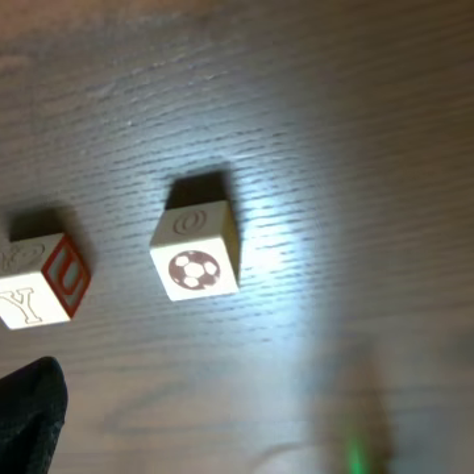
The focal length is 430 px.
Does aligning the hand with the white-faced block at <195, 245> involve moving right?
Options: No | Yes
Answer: No
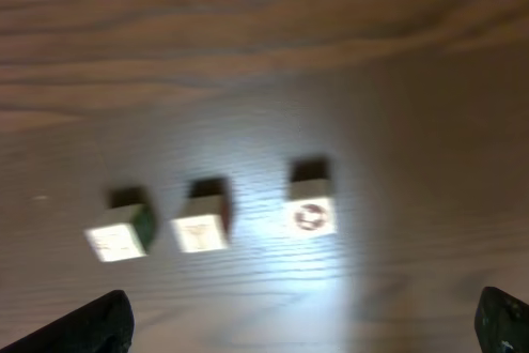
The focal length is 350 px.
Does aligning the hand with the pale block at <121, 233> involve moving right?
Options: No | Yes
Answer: No
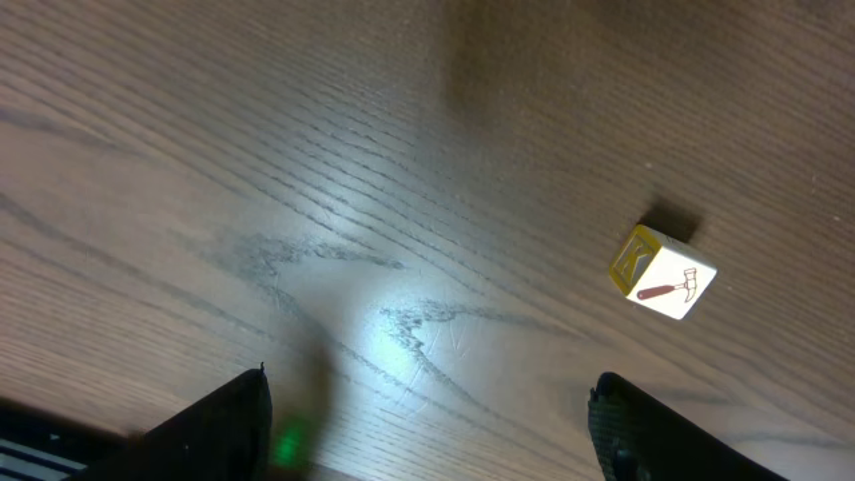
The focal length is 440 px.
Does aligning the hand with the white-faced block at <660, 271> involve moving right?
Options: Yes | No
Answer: Yes
